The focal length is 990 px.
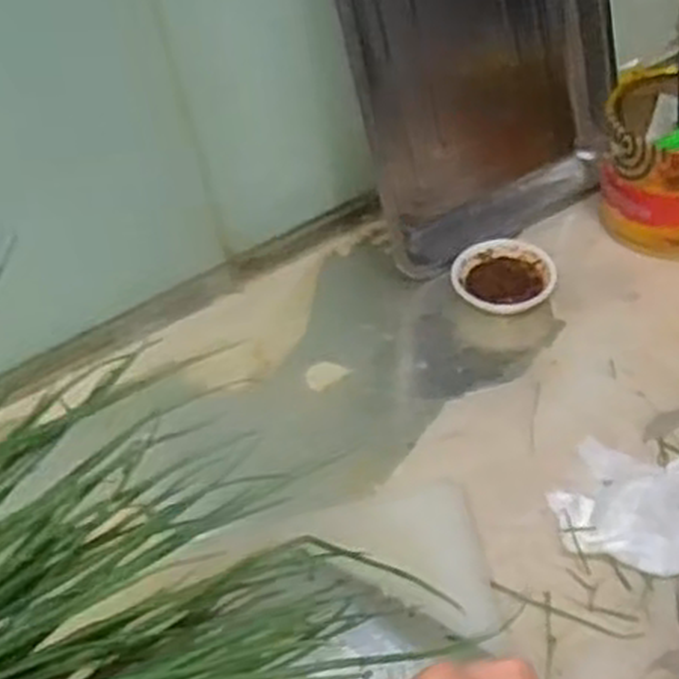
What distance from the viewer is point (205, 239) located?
856mm

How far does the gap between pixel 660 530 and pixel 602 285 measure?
27.2 cm

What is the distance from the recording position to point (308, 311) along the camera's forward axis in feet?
2.903

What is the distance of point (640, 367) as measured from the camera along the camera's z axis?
78.9 centimetres

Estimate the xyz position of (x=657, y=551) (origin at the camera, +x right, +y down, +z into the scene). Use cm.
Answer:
(21.9, 14.7, 65.1)

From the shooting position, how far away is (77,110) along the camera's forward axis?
29.50 inches

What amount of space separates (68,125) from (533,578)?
0.454 m

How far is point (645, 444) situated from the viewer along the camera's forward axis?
0.736m

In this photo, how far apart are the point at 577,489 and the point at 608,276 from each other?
0.807ft

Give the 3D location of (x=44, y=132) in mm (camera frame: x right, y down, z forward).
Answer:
(-198, -140, 742)

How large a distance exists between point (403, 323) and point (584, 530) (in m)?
0.270

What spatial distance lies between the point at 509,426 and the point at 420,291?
0.582 feet

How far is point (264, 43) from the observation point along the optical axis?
82.1 cm

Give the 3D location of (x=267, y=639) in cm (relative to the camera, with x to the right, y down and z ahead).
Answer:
(-2.6, 11.4, 37.5)

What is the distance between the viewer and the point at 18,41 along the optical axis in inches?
28.16

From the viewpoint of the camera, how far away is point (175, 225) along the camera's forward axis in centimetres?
82.6

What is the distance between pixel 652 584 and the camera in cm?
65.1

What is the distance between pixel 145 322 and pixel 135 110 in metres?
0.181
